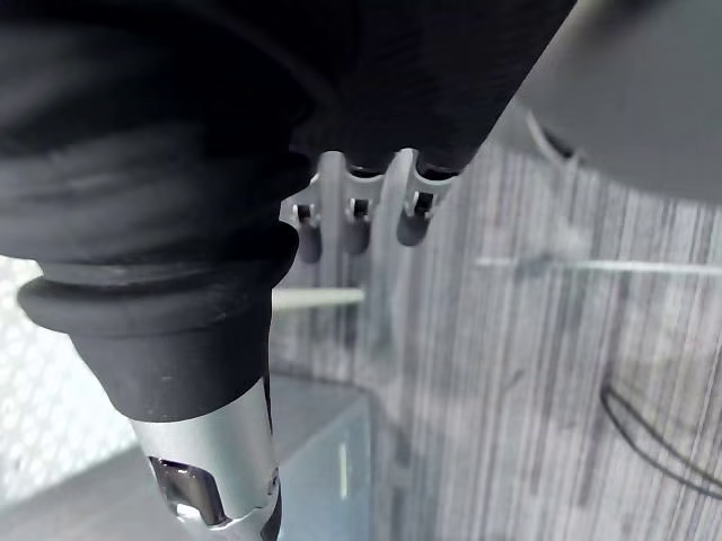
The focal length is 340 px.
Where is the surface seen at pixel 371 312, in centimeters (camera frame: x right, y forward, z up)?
(4.0, 69.7, -6.2)

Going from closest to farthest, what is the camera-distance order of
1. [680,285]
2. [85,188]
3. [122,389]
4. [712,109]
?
1. [85,188]
2. [122,389]
3. [712,109]
4. [680,285]

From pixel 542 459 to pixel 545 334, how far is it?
0.223 m

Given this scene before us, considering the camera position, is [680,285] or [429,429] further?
[429,429]

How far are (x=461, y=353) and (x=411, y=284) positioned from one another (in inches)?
6.20

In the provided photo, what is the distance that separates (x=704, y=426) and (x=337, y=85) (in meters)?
0.712

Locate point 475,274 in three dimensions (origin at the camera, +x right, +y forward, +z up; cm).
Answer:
(21.8, 60.2, 1.4)

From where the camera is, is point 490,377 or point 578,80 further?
point 490,377

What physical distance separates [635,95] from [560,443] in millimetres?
595

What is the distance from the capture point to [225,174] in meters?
0.048

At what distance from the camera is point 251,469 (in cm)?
8.0

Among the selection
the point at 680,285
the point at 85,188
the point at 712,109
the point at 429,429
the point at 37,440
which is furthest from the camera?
the point at 429,429

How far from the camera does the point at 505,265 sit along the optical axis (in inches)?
22.75

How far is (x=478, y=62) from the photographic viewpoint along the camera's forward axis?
0.066 metres

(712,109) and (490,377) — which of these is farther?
(490,377)

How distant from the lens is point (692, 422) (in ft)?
1.616

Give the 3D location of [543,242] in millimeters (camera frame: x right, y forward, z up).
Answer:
(308, 550, 64)

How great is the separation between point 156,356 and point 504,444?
0.695 meters

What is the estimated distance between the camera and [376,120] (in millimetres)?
81

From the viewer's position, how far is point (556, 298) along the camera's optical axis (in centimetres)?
55.2

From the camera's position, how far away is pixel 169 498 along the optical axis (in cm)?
7.6

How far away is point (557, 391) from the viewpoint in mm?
568
